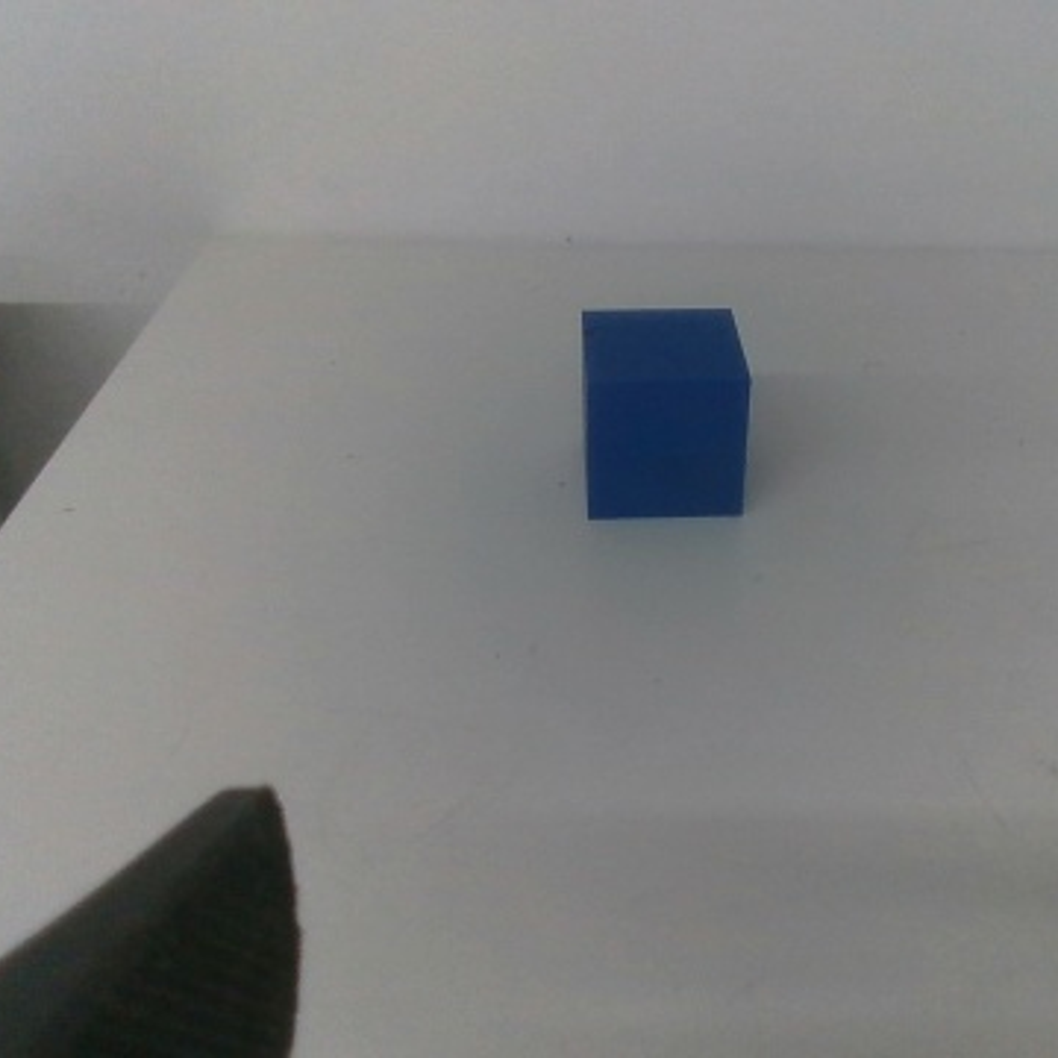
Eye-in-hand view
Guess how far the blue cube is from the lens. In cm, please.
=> 40.9 centimeters
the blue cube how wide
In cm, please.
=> 5.0 centimeters
